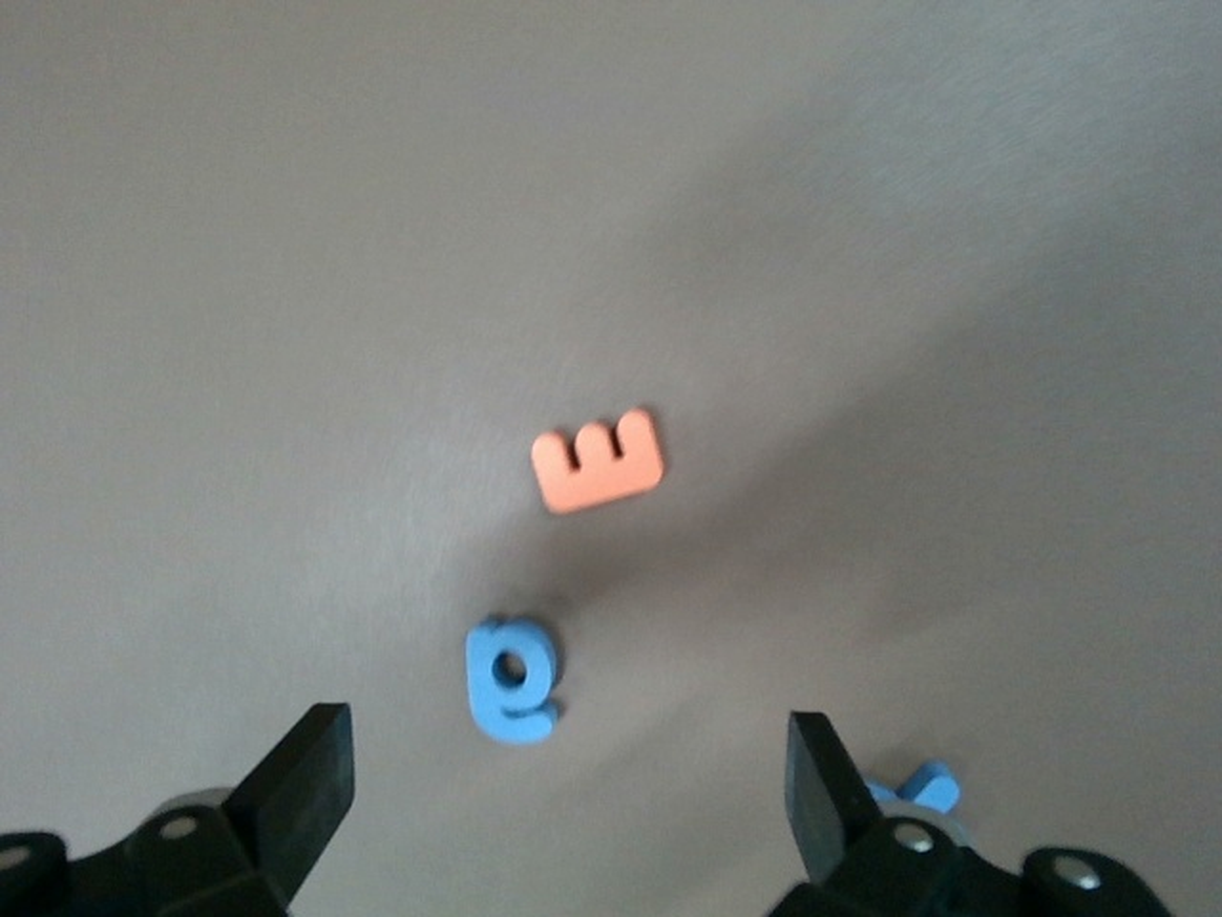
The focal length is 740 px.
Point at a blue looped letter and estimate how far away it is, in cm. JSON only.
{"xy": [510, 707], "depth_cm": 20.5}
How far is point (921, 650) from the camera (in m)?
0.197
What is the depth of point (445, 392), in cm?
20.2
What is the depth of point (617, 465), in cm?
19.1
